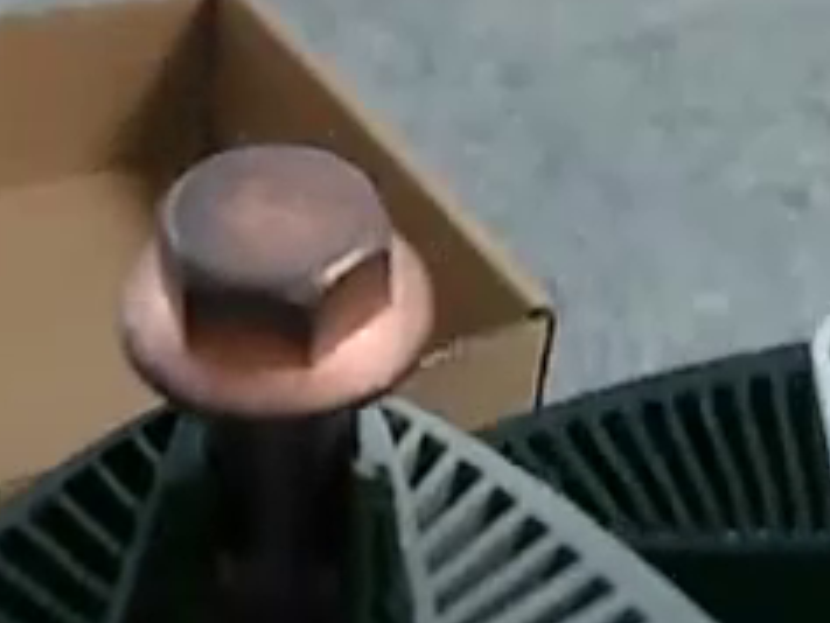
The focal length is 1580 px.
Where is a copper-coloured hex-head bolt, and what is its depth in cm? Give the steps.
Position in the image: (278, 299)
Opposite edges: (276, 148), (276, 418)
Apparent size = 418 − 148 = 270 px
Actual size ≈ 1.9 cm
Depth = focal length × actual size ÷ apparent size = 1580 × 1.9 ÷ 270 = 11.1 cm
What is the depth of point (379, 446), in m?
0.118
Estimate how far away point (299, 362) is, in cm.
10.5
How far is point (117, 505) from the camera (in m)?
0.114
